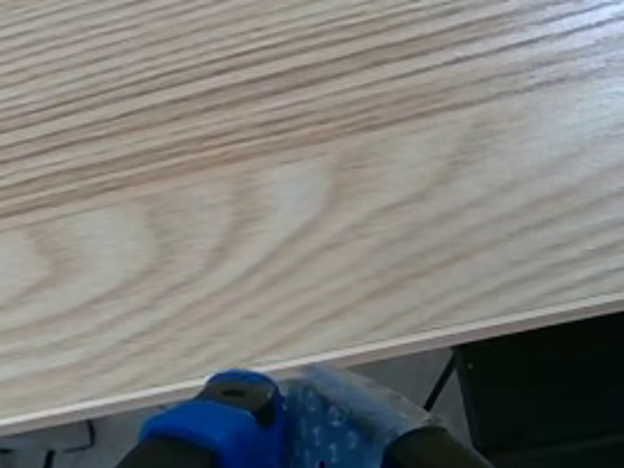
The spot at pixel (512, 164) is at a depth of 16 centimeters.
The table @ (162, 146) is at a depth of 16 centimeters.
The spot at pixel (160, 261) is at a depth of 16 centimeters.
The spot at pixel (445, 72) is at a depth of 16 centimeters.
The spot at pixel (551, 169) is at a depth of 16 centimeters.
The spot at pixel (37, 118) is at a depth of 17 centimeters.
